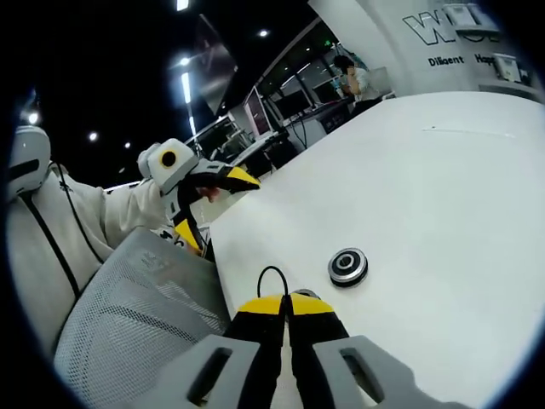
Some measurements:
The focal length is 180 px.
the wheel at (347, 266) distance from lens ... 169 mm.
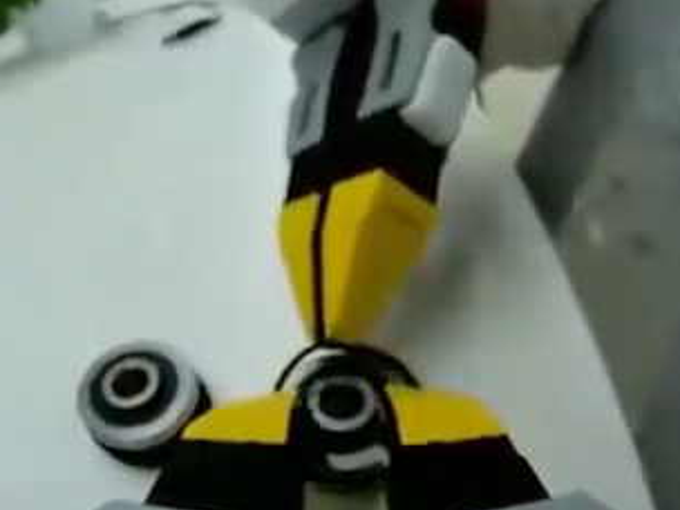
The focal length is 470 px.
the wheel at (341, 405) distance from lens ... 136 mm.
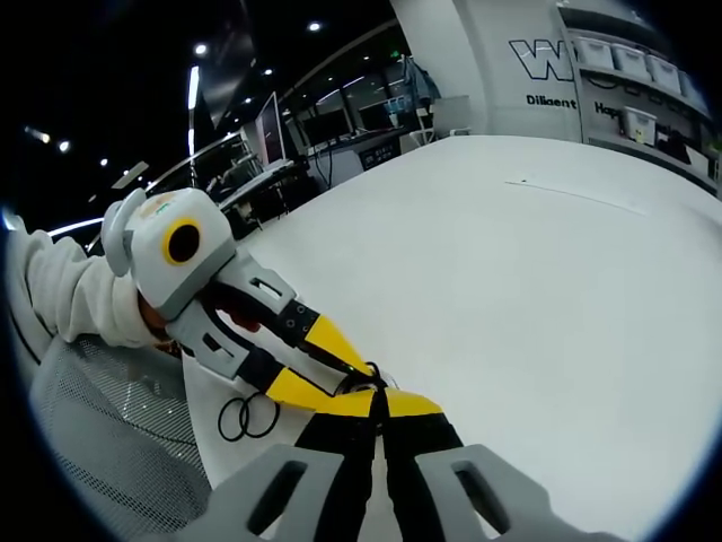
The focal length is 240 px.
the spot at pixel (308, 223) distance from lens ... 474 mm.
